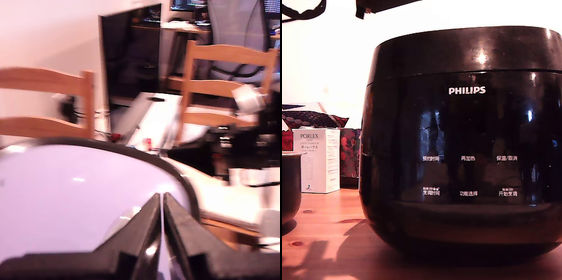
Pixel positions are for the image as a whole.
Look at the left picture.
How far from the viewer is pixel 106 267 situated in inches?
2.17

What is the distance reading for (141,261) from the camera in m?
0.081

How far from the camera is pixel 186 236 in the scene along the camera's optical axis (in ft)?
0.287

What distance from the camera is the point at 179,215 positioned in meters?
0.104

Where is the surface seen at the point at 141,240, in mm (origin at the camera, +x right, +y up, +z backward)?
(1, -33, -86)

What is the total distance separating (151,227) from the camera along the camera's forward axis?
96 mm

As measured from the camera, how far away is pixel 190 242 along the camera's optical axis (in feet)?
0.274

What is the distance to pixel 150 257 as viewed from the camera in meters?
0.095

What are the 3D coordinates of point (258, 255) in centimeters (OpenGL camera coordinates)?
(2.5, -2.5, -5.5)

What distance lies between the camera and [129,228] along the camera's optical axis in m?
0.095
